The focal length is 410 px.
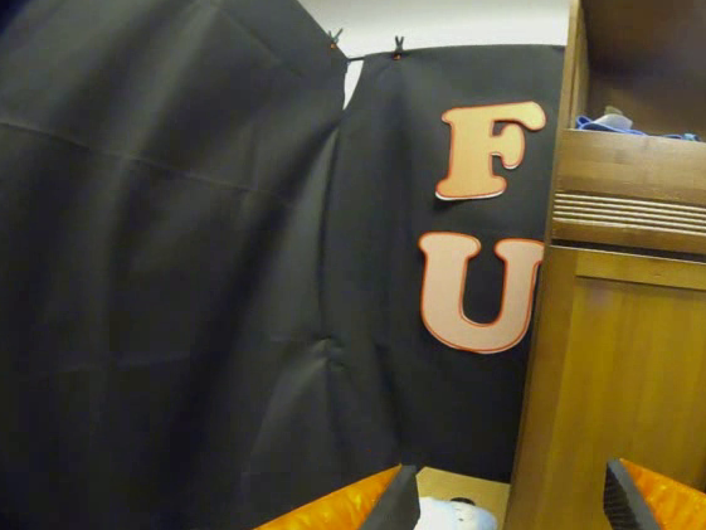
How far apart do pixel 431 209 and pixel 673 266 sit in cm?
75.3

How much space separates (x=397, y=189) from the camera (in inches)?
44.39

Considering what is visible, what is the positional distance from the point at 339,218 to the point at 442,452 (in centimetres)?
80.7

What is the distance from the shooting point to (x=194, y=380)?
0.779 metres

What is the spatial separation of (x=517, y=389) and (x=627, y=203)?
66.6 cm

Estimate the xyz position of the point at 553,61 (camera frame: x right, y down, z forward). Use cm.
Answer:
(51.6, -70.1, 94.0)

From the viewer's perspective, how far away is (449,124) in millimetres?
1050

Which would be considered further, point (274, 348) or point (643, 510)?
point (274, 348)

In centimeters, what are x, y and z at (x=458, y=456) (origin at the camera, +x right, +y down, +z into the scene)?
(24.9, 59.4, 96.2)

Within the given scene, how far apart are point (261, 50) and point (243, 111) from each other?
0.625 feet

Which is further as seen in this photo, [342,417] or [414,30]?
[414,30]

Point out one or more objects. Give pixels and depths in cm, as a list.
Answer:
- white plush toy [452, 526]: 54.7 cm

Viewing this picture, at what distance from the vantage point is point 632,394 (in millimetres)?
334

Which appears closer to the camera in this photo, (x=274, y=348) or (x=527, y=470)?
(x=527, y=470)

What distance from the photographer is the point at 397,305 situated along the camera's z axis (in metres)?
1.090

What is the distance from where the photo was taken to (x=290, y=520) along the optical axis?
0.102 meters

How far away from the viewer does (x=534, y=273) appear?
0.822m

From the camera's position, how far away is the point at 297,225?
42.79 inches
